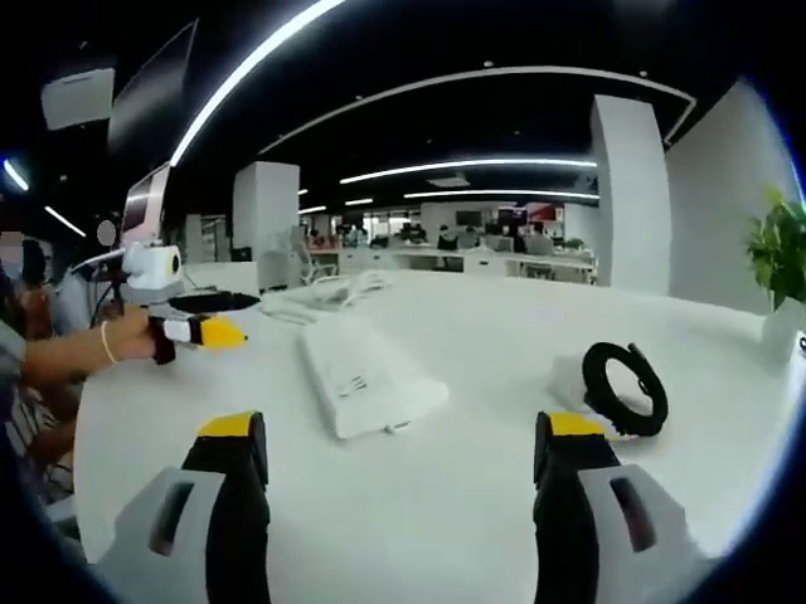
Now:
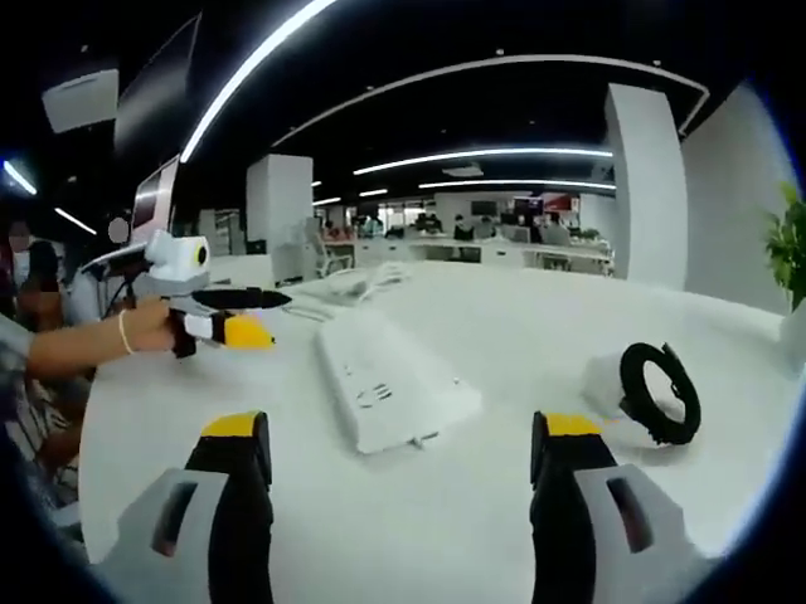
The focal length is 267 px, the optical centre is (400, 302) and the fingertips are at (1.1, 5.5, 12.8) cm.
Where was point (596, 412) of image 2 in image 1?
[563, 406]
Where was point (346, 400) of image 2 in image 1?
[327, 395]
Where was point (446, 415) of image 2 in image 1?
[418, 408]
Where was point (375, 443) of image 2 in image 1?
[352, 430]
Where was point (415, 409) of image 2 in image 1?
[389, 400]
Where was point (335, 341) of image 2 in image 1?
[317, 343]
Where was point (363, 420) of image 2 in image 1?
[340, 409]
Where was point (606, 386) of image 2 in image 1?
[570, 383]
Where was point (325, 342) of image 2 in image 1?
[307, 344]
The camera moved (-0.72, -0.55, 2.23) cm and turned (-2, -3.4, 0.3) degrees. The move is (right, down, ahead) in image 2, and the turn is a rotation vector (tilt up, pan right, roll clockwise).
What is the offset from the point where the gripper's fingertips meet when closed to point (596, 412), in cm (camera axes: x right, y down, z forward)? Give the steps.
Same point in image 1: (563, 406)
Lens distortion: too large to triangulate
Depth ≈ 16.0 cm
Right of the camera ≈ 15.9 cm
Down from the camera ≈ 9.0 cm
From the fingertips = (right, down, depth) − fingertips = (15.9, 9.0, 16.0) − (1.1, 5.5, 12.8) = (14.8, 3.5, 3.2) cm
Between the fingers? no
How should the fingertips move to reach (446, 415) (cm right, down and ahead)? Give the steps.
Same point in image 1: (418, 408)
Lens distortion: too large to triangulate
Depth ≈ 17.2 cm
Right of the camera ≈ 3.2 cm
Down from the camera ≈ 7.9 cm
From the fingertips = (right, down, depth) − fingertips = (3.2, 7.9, 17.2) − (1.1, 5.5, 12.8) = (2.1, 2.4, 4.4) cm
Between the fingers? no
